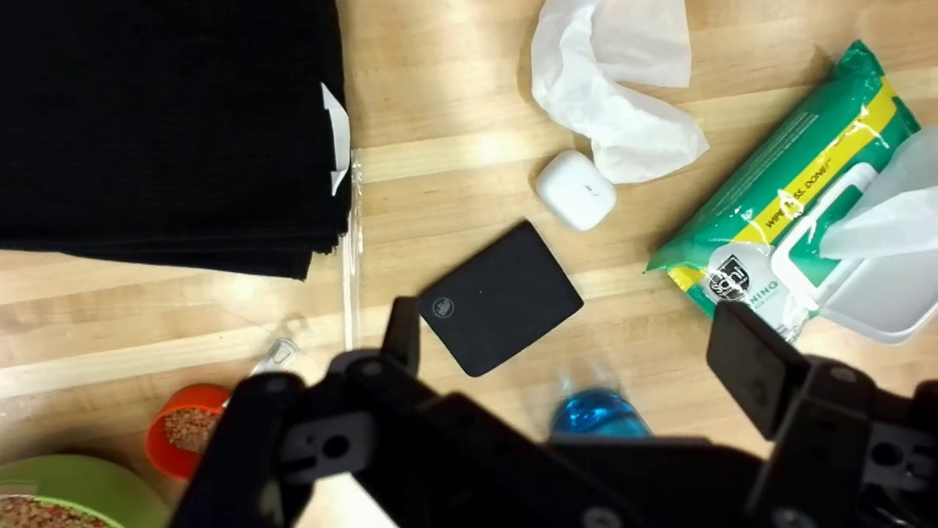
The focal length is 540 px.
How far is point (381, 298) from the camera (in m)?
0.454
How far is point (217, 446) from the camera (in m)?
0.090
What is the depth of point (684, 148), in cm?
43.6
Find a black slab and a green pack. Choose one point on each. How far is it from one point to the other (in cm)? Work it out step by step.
Black slab: pixel (506, 301), depth ~ 45.2 cm
Green pack: pixel (783, 194), depth ~ 41.3 cm
Offset in the image plane ~ 22.7 cm
Depth offset = 45.2 - 41.3 = 3.9 cm
Total distance = sqrt(offset in the image plane**2 + depth offset**2) = sqrt(22.7**2 + 3.9**2) = 23.0 cm
